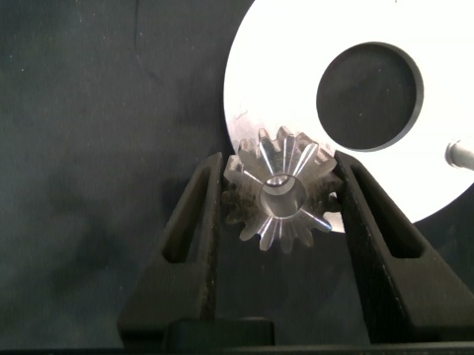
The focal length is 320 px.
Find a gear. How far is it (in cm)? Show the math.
Position in the image: (283, 181)
Edge pixels: (229, 184), (331, 193)
Apparent size = √((331 - 229)² + (193 - 184)²) = 102 px
Actual size ≈ 3.5 cm
Depth = focal length × actual size / apparent size = 320 × 3.5 / 102 = 11.0 cm
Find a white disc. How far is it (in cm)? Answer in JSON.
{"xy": [453, 35], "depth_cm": 14.1}
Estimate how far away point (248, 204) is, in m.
0.108
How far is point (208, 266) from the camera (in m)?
0.076
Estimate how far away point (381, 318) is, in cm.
7.5
